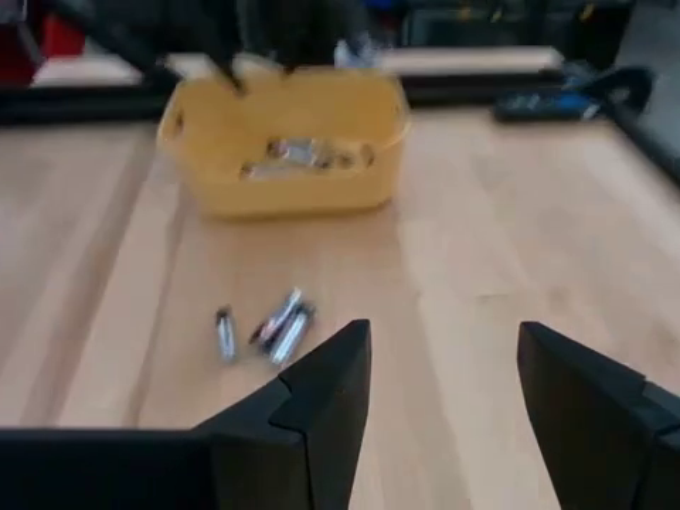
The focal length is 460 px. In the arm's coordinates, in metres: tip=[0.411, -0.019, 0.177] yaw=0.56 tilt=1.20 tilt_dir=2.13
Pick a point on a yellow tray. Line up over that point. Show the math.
Yellow tray: at (335, 105)
Where the gripper would land: below the picture
Error right in the picture ≈ -0.083 m
Error up in the picture ≈ 0.387 m
Picture right, in the arm's axes = (cos(yaw), sin(yaw)) = (cos(0.56), sin(0.56)) = (0.847, 0.531)
Picture up, in the arm's axes = (-sin(yaw), cos(yaw)) = (-0.531, 0.847)
Move = error right × picture right + error up × picture up = -0.083 × (0.847, 0.531) + 0.387 × (-0.531, 0.847) = (-0.276, 0.284) m
Goal = tip + move = (0.411, -0.019) + (-0.276, 0.284) = (0.135, 0.265) m
Distance to move = √((-0.276)² + 0.284²) = 0.396 m
Lined up before the move (within 0.02 m)? 0.396 ≥ 0.02, so no
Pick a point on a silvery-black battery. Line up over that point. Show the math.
Silvery-black battery: at (291, 337)
Where the gripper would land: below the picture
Error right in the picture ≈ -0.087 m
Error up in the picture ≈ 0.127 m
Picture right, in the arm's axes = (cos(yaw), sin(yaw)) = (cos(0.56), sin(0.56)) = (0.847, 0.531)
Picture up, in the arm's axes = (-sin(yaw), cos(yaw)) = (-0.531, 0.847)
Move = error right × picture right + error up × picture up = -0.087 × (0.847, 0.531) + 0.127 × (-0.531, 0.847) = (-0.141, 0.061) m
Goal = tip + move = (0.411, -0.019) + (-0.141, 0.061) = (0.270, 0.042) m
Distance to move = √((-0.141)² + 0.061²) = 0.154 m
Lined up before the move (within 0.02 m)? 0.154 ≥ 0.02, so no
